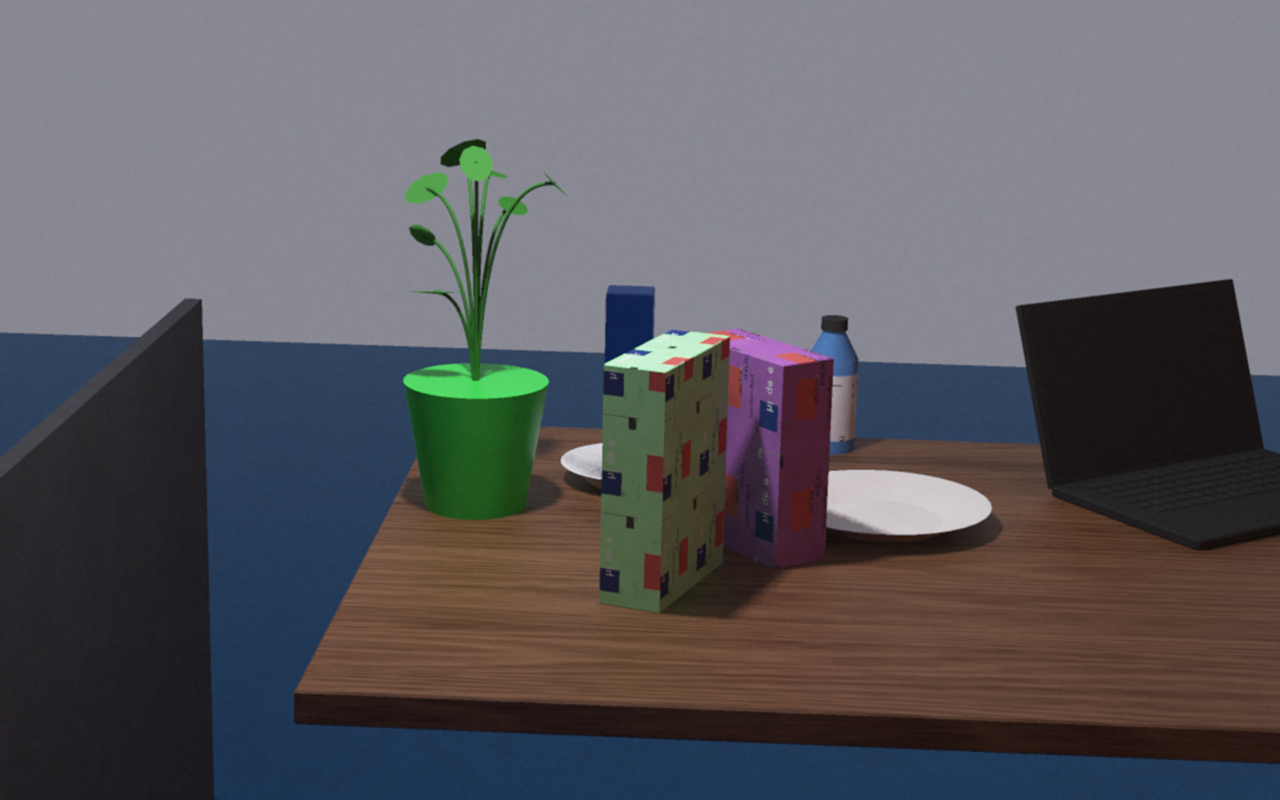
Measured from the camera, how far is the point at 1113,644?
79.56 inches

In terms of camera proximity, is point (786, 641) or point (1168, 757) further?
point (786, 641)

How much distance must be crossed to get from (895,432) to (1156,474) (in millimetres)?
3792

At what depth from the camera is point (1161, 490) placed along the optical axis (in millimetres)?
2445

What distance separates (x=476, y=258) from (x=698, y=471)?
353 millimetres

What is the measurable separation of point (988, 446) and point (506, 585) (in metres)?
0.739

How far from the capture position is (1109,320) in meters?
2.523

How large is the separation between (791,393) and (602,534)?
233mm

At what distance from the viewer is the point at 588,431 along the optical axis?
2.666 metres

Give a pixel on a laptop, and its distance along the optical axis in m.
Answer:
[1153, 412], 2.538 m

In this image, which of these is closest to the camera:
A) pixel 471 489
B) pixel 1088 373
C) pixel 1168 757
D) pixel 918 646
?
pixel 1168 757

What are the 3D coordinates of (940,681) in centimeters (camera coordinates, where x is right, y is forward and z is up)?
(25.1, 192.5, -23.5)

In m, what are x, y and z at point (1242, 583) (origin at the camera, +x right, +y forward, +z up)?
(0.572, 2.191, -0.174)

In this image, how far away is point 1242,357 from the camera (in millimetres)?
2621

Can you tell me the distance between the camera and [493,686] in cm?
189.1

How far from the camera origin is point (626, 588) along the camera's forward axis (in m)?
2.078

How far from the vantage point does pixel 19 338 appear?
7127mm

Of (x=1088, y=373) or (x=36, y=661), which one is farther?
(x=1088, y=373)

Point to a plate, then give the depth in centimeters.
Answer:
[899, 506], 239.3 centimeters
